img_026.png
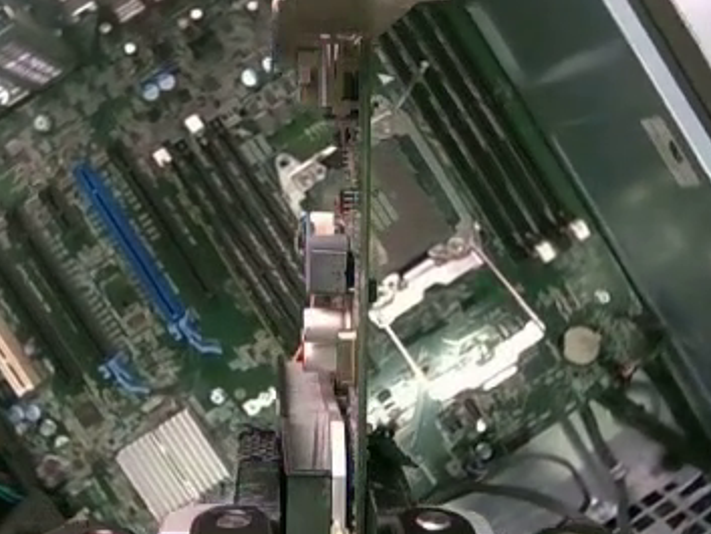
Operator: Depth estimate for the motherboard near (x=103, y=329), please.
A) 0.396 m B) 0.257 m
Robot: A
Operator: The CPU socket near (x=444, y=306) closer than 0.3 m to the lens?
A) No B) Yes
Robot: A
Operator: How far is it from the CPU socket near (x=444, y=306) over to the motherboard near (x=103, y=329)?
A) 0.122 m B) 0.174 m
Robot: B
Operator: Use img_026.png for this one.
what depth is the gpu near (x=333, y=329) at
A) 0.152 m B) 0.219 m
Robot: A
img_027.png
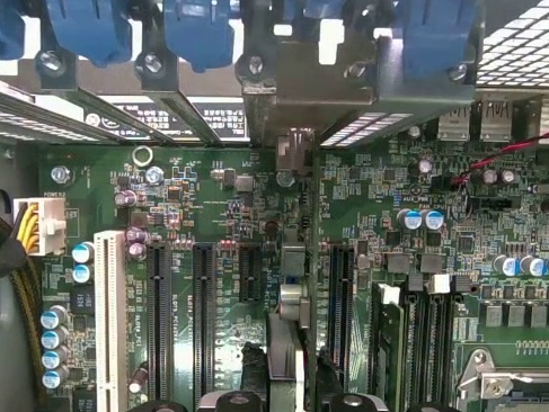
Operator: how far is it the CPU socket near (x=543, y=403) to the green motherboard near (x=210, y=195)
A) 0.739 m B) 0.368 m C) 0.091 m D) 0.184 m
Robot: D
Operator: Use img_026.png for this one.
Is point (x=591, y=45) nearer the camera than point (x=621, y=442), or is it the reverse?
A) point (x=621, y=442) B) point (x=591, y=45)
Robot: B
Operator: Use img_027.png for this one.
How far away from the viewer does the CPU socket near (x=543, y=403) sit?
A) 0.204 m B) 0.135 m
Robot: A
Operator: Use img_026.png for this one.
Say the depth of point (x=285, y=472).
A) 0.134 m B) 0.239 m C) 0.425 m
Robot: A
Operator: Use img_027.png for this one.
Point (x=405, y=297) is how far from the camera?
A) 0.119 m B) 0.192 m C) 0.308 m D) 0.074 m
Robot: B
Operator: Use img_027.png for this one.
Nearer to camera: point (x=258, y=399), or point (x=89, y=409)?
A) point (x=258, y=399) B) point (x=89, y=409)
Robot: A
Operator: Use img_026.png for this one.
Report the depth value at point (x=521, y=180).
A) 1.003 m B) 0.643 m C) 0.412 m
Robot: C
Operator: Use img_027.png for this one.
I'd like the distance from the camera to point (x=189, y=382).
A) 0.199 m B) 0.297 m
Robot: A
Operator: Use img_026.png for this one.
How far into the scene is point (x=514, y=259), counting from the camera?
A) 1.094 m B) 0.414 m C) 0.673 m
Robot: B
